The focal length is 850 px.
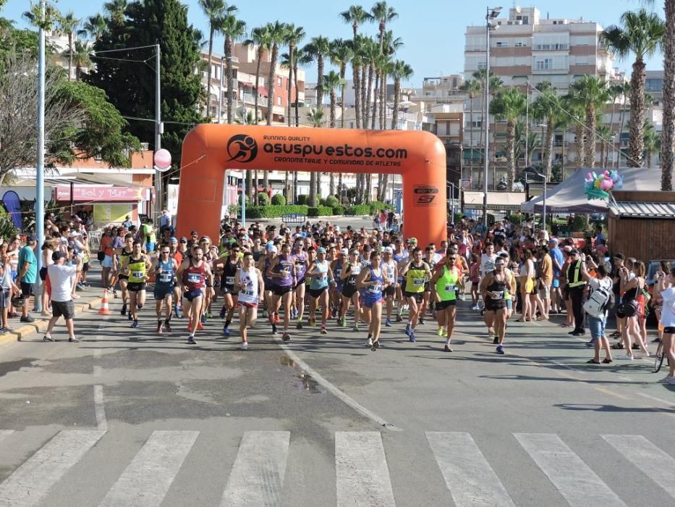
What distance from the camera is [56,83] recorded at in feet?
111

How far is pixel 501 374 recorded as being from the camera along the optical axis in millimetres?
12305

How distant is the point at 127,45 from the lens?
56562mm

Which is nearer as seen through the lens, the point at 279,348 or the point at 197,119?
the point at 279,348

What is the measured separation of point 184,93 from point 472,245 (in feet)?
115

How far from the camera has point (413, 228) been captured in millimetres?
25078

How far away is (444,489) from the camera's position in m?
6.99

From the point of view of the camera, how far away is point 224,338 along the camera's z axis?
49.9 ft

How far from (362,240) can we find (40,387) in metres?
11.3

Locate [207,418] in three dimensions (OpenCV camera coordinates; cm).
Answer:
(-142, 180, 931)

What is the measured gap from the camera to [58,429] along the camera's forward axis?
28.9 ft

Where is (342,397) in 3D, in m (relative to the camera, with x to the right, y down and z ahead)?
(0.06, 1.76, 10.46)

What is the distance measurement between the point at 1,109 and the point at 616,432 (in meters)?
27.0

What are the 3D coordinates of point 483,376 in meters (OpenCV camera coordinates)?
(2.07, 1.75, 12.06)

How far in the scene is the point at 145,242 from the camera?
24375 mm

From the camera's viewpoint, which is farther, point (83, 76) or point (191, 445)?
point (83, 76)

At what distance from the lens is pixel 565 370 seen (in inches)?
503

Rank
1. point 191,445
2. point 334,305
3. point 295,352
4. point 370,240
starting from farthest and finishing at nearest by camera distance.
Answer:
point 370,240 > point 334,305 > point 295,352 > point 191,445

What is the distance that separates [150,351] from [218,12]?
2213 inches

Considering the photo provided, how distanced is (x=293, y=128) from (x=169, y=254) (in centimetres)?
977

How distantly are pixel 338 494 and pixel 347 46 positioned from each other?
244 ft

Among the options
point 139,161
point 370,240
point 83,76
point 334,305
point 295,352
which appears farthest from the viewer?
point 83,76

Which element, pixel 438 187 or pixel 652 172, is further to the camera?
pixel 652 172
